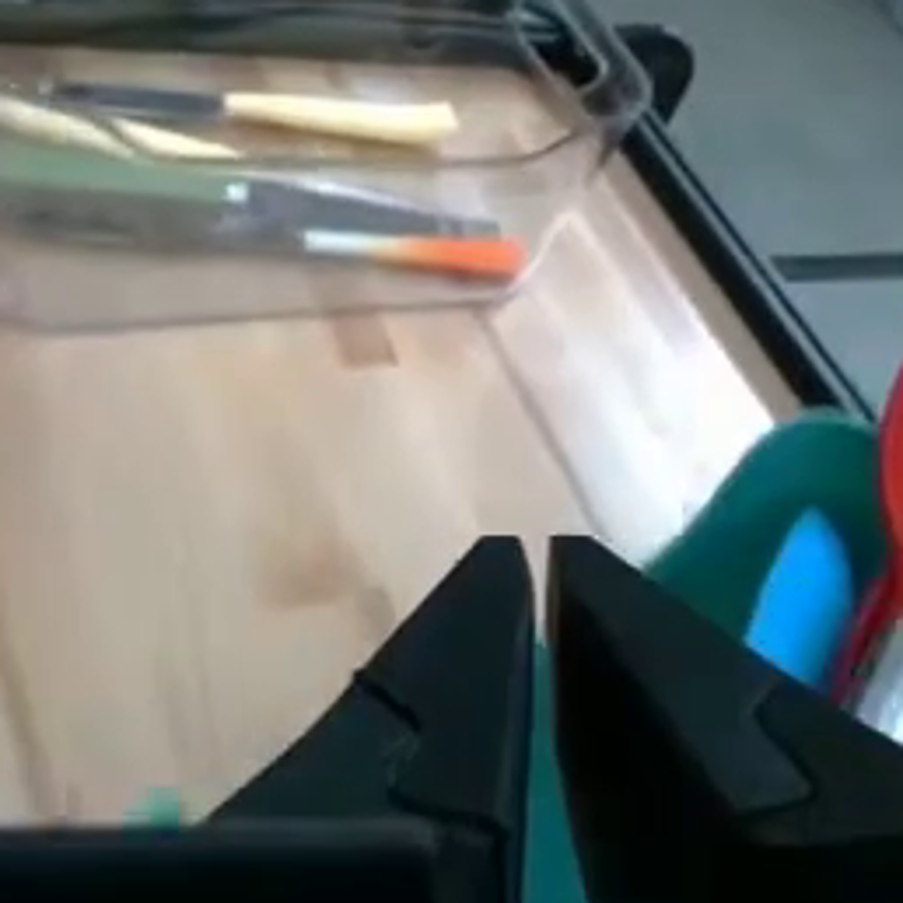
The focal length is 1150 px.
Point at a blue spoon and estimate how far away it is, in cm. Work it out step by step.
Position in the image: (803, 600)
Endpoints: (768, 579), (849, 612)
Size in pixels = √((849 - 768)² + (612 - 579)²) = 87 px
True size ≈ 2.2 cm
Depth = focal length · true size / size in pixels = 1150 · 2.2 / 87 = 29.1 cm
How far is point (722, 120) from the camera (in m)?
2.560
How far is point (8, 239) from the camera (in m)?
0.427
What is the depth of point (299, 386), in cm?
42.4
